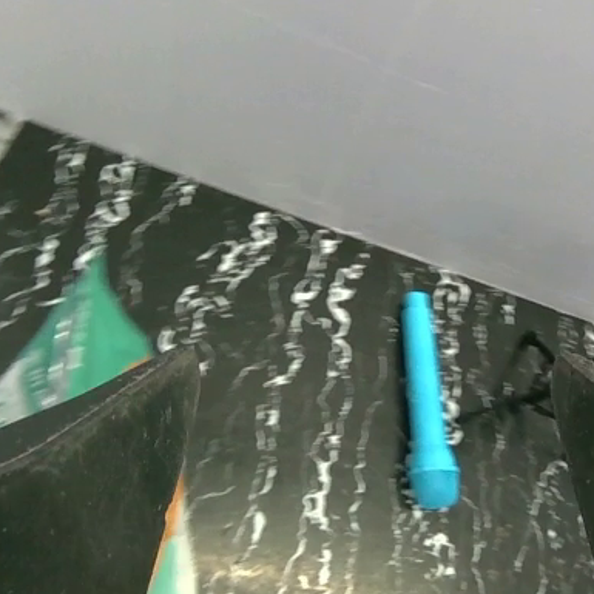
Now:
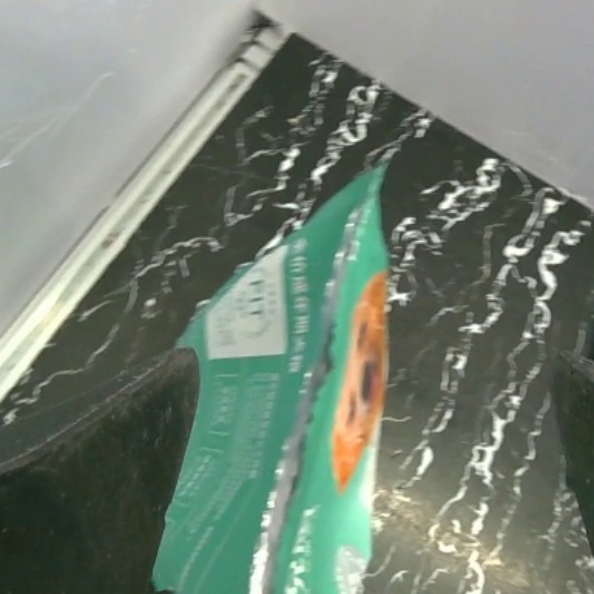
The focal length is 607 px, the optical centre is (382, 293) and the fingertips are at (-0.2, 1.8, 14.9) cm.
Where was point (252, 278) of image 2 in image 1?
out of view
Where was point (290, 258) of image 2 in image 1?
[29, 372]
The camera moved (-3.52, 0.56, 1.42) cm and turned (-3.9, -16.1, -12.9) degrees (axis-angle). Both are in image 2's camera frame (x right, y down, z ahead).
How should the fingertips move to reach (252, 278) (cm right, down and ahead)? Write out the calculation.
In image 1: out of view, so can't triangulate
Depth ≈ 30.0 cm
Right of the camera = (x - centre x) × depth / focal length = (252 - 382) × 30.0 / 607 = -6.4 cm
Down from the camera = (y - centre y) × depth / focal length = (278 - 293) × 30.0 / 607 = -0.7 cm
From the fingertips = (right, down, depth) - fingertips = (-6.4, -0.7, 30.0) - (-0.2, 1.8, 14.9) = (-6.2, -2.5, 15.1) cm
Between the fingers? no
